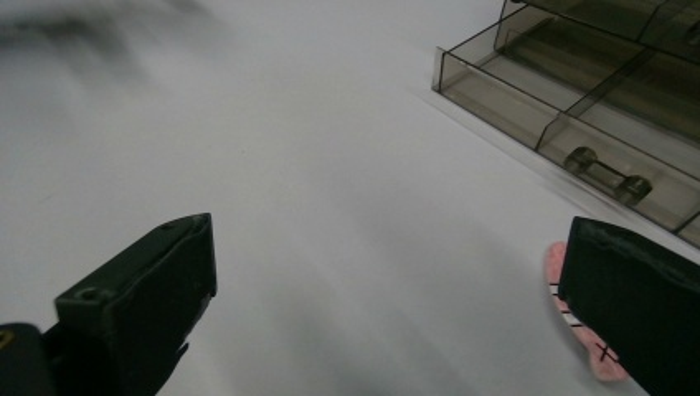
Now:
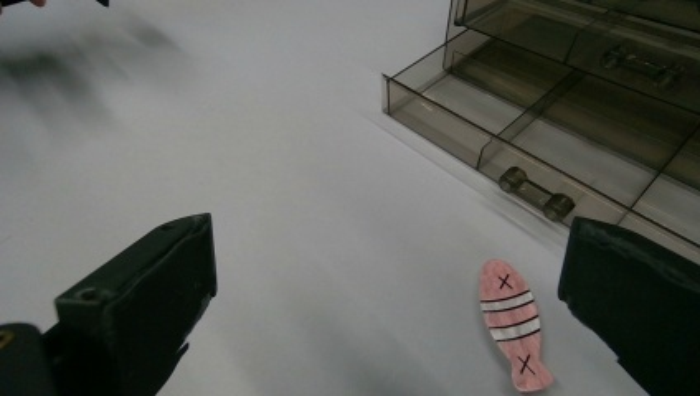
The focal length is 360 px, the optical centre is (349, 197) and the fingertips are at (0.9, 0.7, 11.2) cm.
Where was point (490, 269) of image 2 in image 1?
[557, 251]
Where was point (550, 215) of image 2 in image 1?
[623, 198]
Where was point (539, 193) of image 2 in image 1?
[610, 175]
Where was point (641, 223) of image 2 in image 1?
out of view
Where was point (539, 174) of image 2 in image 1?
[611, 153]
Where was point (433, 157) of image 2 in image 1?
[487, 137]
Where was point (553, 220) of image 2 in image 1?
[625, 204]
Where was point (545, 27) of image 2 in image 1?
[619, 1]
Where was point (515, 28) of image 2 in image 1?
[581, 5]
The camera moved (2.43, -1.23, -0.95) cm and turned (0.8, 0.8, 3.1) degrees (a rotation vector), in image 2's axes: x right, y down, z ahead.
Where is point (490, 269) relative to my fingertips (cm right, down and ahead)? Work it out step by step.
In image 1: (557, 251)
Lens distortion: small
Without the rotation = (557, 251) rotated by (-0.8, -0.8, -3.1) degrees = (553, 245)
Disparity in x = 553 - 490 = 63 px
Pixels from centre = 553 - 349 = 204 px
Depth = (focal length * move right - pixels from centre * move ahead) / disparity = (360 * 2.43 - 204 * (-0.95)) / 63 = (874.8 - (-193.8)) / 63 = 1068.6 / 63 = 17.0 cm
Right of the camera = (x - centre x) * depth / focal length = (490 - 349) * 17.0 / 360 = 6.7 cm
Down from the camera = (y - centre y) * depth / focal length = (269 - 197) * 17.0 / 360 = 3.4 cm
Offset = (right, down, depth) - fingertips = (6.7, 3.4, 17.0) - (0.9, 0.7, 11.2) = (5.8, 2.7, 5.8) cm
Between the fingers? no
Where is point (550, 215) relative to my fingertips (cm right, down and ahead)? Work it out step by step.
In image 1: (623, 198)
Lens distortion: small
Without the rotation = (623, 198) rotated by (-0.8, -0.8, -3.1) degrees = (615, 188)
Disparity in x = 615 - 550 = 65 px
Pixels from centre = 615 - 349 = 266 px
Depth = (focal length * move right - pixels from centre * move ahead) / disparity = (360 * 2.43 - 266 * (-0.95)) / 65 = (874.8 - (-252.7)) / 65 = 1127.5 / 65 = 17.3 cm
Right of the camera = (x - centre x) * depth / focal length = (550 - 349) * 17.3 / 360 = 9.7 cm
Down from the camera = (y - centre y) * depth / focal length = (215 - 197) * 17.3 / 360 = 0.9 cm
Offset = (right, down, depth) - fingertips = (9.7, 0.9, 17.3) - (0.9, 0.7, 11.2) = (8.8, 0.2, 6.1) cm
Between the fingers? no
